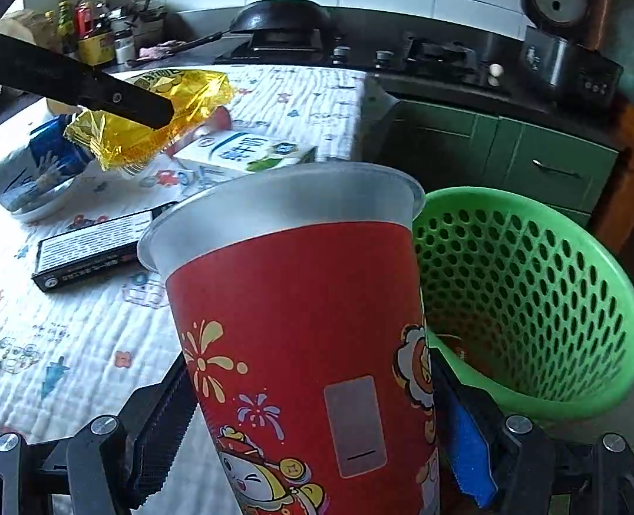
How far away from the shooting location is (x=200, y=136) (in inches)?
12.18

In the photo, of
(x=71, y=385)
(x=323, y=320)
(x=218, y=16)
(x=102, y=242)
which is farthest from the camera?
(x=218, y=16)

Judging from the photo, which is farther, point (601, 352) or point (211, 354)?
point (601, 352)

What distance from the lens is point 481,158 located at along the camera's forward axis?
0.792 metres

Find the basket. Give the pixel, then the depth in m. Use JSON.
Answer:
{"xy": [534, 296], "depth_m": 0.397}

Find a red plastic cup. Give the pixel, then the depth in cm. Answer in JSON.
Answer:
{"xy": [310, 378], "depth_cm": 7.1}

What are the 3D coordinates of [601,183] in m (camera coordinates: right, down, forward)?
(0.780, -0.203, 0.755)

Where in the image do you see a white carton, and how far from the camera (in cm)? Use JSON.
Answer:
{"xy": [245, 154], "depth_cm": 28.3}

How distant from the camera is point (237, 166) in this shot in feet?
0.870

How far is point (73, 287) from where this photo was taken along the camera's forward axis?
0.222m

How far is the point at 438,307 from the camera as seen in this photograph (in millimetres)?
457

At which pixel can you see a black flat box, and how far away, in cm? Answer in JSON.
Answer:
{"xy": [98, 248], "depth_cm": 22.6}

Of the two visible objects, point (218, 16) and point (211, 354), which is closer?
point (211, 354)

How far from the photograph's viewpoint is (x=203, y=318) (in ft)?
0.260

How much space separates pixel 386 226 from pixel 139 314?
7.29 inches

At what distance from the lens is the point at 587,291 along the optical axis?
321mm

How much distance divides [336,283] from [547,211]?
0.383m

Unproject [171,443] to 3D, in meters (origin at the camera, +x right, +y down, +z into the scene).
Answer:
(-0.037, 0.048, 0.079)

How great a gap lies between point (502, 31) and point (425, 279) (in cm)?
112.3

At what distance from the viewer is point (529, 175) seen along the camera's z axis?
0.796 metres

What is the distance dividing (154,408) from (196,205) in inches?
1.99

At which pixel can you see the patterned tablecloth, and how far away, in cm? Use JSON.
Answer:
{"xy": [15, 343], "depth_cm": 18.0}
